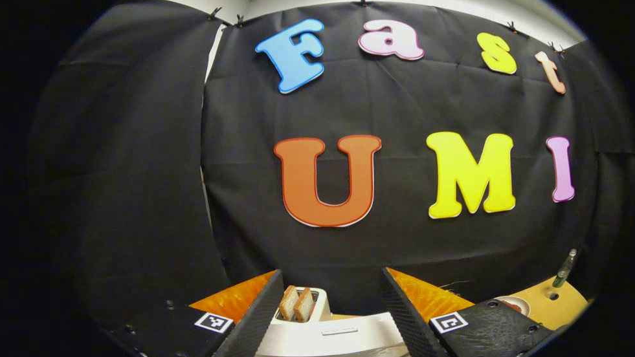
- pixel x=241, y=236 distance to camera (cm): 63
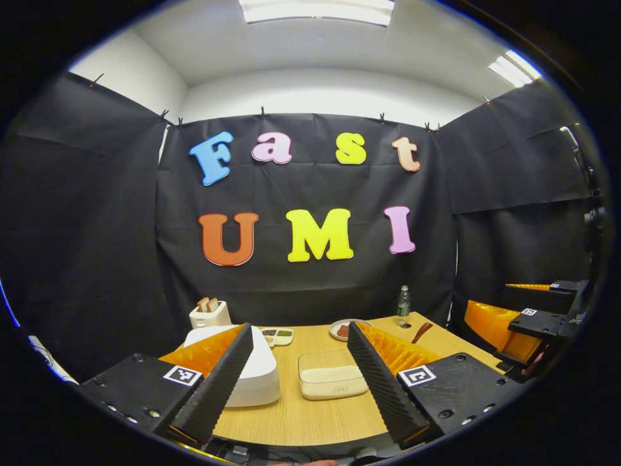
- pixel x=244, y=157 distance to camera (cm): 100
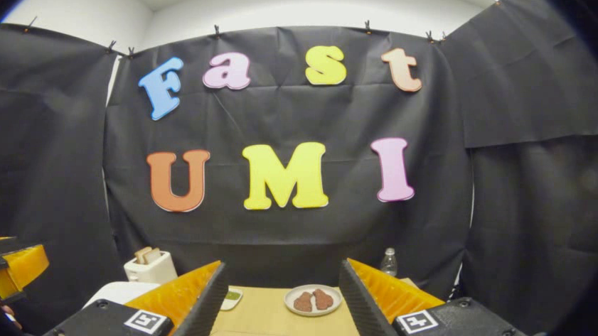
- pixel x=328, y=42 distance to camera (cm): 110
